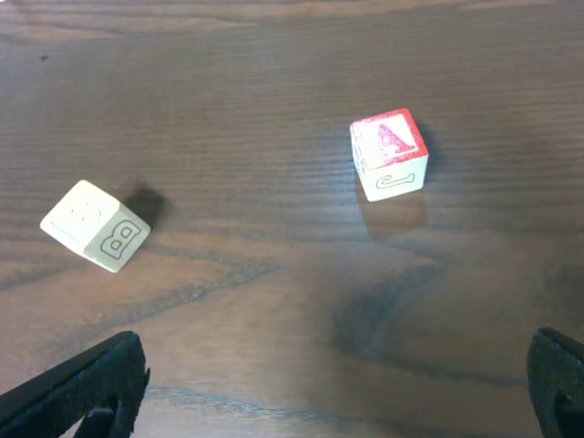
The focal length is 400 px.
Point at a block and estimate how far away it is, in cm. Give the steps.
Pixel: (88, 223)
Edges: (61, 200), (130, 256)
Size in pixels = sqrt((130 - 61)^2 + (256 - 200)^2) = 89 px
Real size ≈ 4.1 cm
Distance = focal length * real size / size in pixels = 400 * 4.1 / 89 = 18.4 cm
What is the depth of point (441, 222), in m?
0.196
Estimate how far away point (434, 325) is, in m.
0.175
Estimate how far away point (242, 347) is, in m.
0.179
